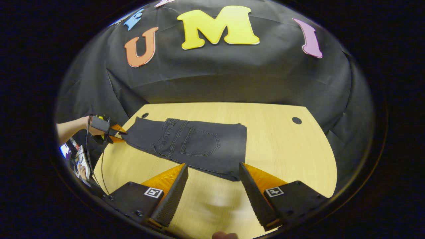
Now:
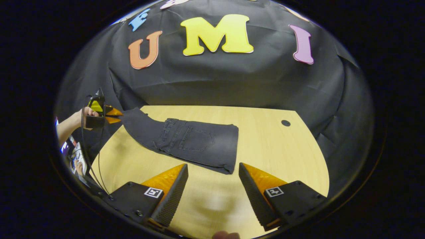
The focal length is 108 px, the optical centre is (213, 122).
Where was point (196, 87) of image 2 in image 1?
[198, 83]
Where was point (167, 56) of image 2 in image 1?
[165, 51]
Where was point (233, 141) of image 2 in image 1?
[241, 143]
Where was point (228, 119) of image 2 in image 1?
[234, 117]
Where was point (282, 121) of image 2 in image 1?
[293, 118]
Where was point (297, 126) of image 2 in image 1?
[308, 124]
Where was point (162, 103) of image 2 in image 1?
[163, 101]
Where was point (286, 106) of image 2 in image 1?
[296, 101]
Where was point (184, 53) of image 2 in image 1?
[183, 47]
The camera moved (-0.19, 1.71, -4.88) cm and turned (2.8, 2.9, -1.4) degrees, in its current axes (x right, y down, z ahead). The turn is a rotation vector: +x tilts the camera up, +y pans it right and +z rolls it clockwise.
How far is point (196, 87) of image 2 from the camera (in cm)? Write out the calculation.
Match in image 1: (198, 83)
Lens distortion: too large to triangulate
Depth by eye: about 57.9 cm
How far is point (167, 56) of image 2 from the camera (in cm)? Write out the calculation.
Match in image 1: (165, 51)
Lens distortion: too large to triangulate
Depth by eye: about 46.6 cm
